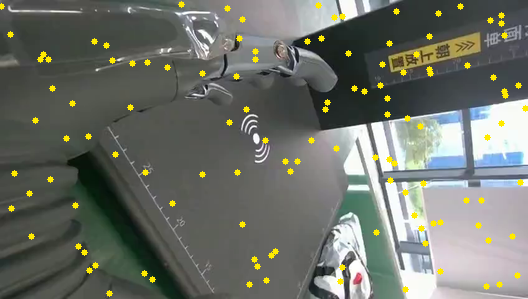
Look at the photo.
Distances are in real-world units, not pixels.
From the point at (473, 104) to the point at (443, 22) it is ten centimetres.
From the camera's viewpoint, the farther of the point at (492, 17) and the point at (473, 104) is the point at (473, 104).
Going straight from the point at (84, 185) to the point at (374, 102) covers thirty-five centimetres.
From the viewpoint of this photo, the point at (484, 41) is twenty-eight centimetres away.
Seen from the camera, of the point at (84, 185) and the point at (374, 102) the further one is the point at (374, 102).
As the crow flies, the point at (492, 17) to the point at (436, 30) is five centimetres.
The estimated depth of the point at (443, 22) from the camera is twenty-nine centimetres.
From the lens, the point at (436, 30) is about thirty centimetres away.
